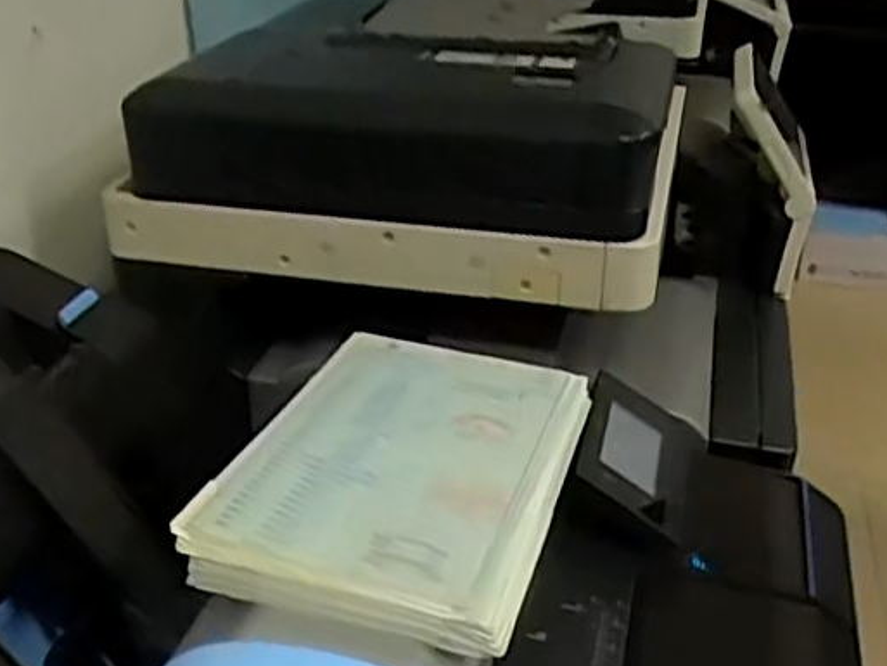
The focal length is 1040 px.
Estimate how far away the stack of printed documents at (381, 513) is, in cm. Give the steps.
Edge pixels: (171, 520), (522, 608)
Actual size ≈ 27.0 cm
Size in the image = √((522 − 171)² + (608 − 520)²) = 362 px
Distance from the camera = focal length × actual size ÷ size in the image = 1040 × 27.0 ÷ 362 = 77.6 cm
